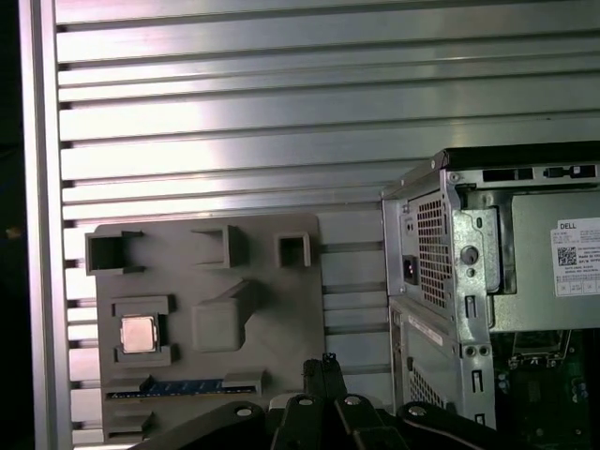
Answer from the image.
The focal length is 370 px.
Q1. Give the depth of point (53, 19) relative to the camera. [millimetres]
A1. 376

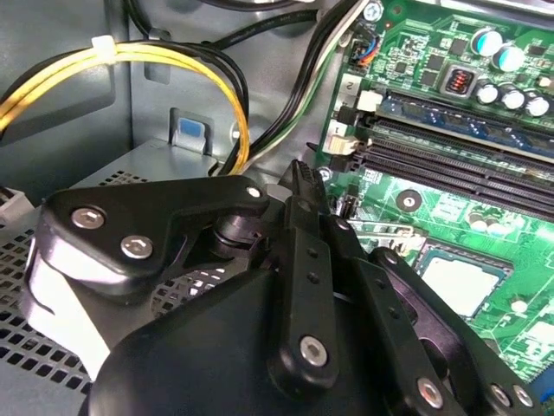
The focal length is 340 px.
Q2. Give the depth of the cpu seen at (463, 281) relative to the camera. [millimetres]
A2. 171

